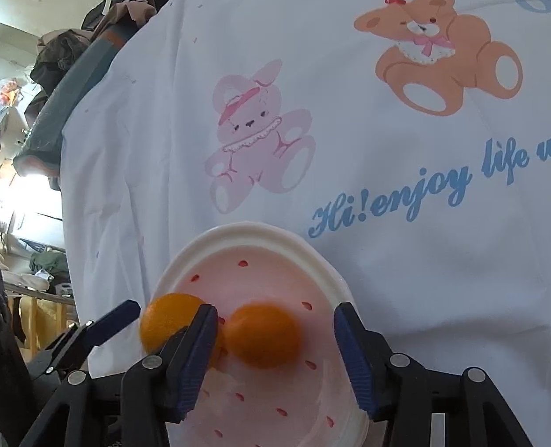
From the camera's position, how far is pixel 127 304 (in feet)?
0.651

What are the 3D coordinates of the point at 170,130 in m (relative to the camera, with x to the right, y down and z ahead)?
(-0.125, -0.114, 0.296)

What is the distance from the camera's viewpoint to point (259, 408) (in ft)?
0.505

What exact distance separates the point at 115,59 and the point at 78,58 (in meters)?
0.172

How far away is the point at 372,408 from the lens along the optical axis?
57 millimetres

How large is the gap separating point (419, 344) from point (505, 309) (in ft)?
0.150

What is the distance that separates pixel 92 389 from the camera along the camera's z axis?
0.193 ft

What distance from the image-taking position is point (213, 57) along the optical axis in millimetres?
292

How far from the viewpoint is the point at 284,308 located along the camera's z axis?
0.164m

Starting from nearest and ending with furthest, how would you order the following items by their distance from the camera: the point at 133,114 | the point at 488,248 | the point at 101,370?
the point at 488,248 → the point at 101,370 → the point at 133,114

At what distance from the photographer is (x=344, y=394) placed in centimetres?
11.8

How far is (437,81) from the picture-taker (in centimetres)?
12.9

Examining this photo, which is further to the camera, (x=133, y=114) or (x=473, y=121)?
(x=133, y=114)

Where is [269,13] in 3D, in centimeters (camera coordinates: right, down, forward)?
(-0.7, -25.5, 25.6)

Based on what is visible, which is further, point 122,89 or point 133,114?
point 122,89

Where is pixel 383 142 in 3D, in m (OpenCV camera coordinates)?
(0.063, -0.048, 0.145)

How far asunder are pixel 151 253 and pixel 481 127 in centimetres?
29.5

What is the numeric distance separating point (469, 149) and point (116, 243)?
368 millimetres

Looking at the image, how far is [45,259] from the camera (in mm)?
1620

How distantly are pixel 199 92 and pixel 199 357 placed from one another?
294 millimetres

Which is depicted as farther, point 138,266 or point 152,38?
point 152,38

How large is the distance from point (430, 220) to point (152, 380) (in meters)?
0.135

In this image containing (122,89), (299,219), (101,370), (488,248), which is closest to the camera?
(488,248)
